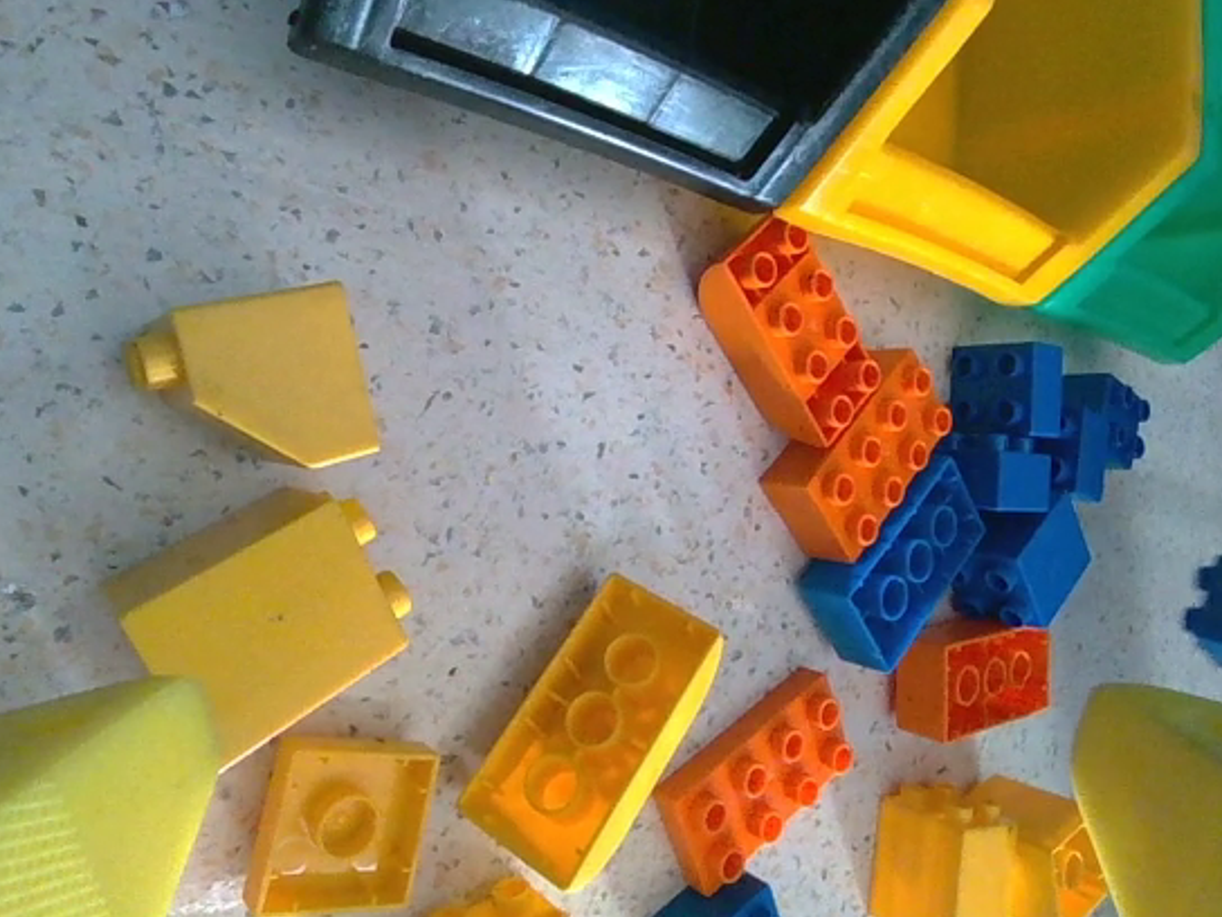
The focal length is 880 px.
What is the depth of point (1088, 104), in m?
0.277
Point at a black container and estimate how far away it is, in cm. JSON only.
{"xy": [686, 21], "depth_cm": 24.1}
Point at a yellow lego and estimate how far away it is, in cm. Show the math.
Pixel: (562, 787)
Edges: (517, 854), (677, 610)
Size in the image = √((677 − 517)² + (854 − 610)²) = 292 px
Real size ≈ 6.3 cm
Distance = focal length × real size ÷ size in the image = 880 × 6.3 ÷ 292 = 19.0 cm
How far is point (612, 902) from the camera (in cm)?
22.7
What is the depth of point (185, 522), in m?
0.169
